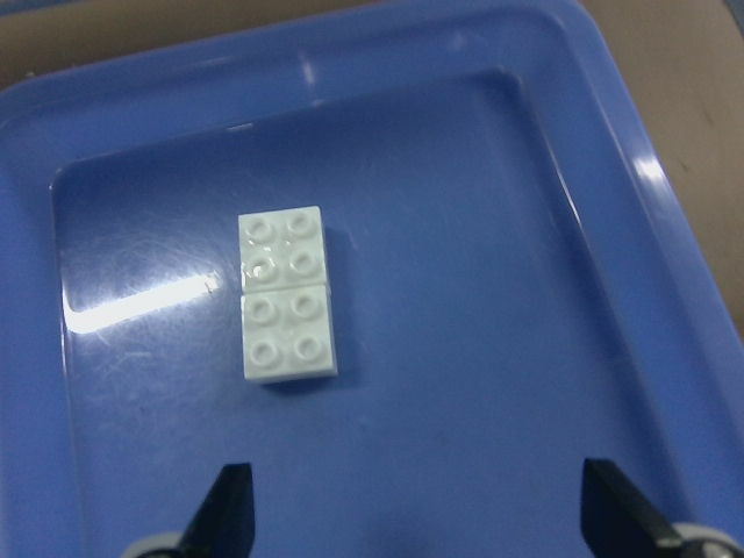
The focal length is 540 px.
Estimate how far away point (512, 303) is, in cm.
21.8
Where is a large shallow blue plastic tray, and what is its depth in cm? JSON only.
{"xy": [533, 324], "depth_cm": 21.5}
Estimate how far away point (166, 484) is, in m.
0.20
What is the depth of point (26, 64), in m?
0.26
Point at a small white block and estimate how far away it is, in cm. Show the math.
Position in the image: (287, 331)
Edges: (282, 289), (291, 378)
Size in the image = √((291 − 282)² + (378 − 289)²) = 89 px
True size ≈ 3.3 cm
Depth = focal length × true size / size in the image = 540 × 3.3 / 89 = 20.0 cm
